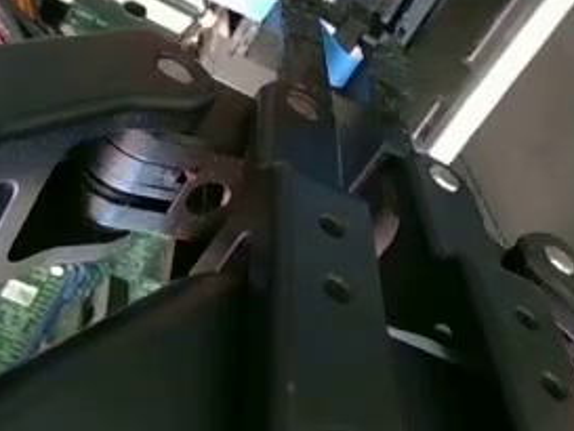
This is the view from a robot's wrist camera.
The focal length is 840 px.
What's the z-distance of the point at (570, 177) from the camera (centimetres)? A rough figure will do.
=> ~23 cm
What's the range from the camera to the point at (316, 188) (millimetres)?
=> ~98 mm
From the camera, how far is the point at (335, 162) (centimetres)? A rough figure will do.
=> ~11 cm
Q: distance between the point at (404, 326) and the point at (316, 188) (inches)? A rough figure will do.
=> ~1 in
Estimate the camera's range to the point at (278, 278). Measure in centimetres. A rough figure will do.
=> ~8 cm
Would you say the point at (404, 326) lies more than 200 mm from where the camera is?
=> no
